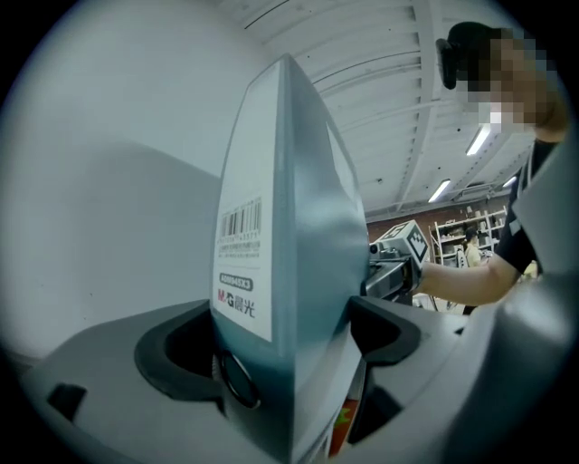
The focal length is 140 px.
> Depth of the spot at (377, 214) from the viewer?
439.1 cm
